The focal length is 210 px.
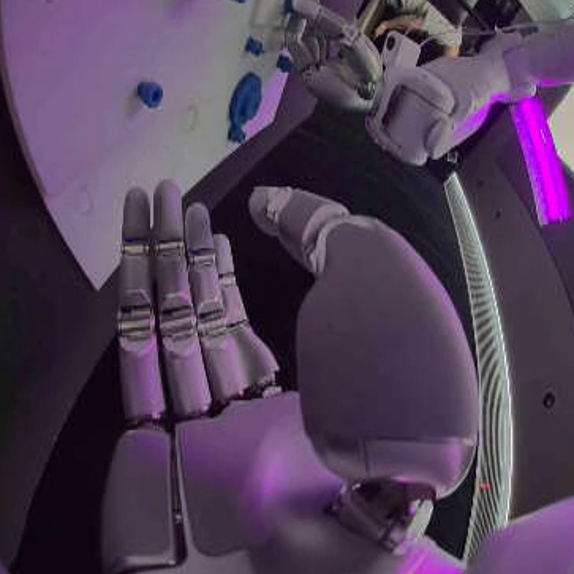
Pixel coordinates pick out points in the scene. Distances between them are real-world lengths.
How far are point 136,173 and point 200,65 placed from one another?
0.303ft

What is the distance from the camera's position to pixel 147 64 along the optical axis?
0.290 ft

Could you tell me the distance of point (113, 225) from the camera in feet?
0.48

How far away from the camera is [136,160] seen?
13.5 cm

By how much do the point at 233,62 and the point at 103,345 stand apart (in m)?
0.32

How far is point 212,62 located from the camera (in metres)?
0.14

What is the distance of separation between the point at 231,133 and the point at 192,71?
0.13 meters

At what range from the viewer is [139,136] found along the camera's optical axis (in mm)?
123

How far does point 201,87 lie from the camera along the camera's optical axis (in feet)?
0.51

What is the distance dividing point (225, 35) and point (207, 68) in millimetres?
30

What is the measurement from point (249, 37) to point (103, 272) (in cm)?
24.7

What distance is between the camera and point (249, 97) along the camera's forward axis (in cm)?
22.5

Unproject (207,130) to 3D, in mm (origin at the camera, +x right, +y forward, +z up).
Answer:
(-92, 210, 145)

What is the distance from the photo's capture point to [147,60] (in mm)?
87

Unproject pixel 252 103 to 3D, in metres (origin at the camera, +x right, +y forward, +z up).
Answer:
(-0.046, 0.237, 0.193)

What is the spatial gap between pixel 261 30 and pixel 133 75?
17.1 cm

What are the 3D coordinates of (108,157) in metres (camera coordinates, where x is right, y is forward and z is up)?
(-0.124, 0.105, 0.070)

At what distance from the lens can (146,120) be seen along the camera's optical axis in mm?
120
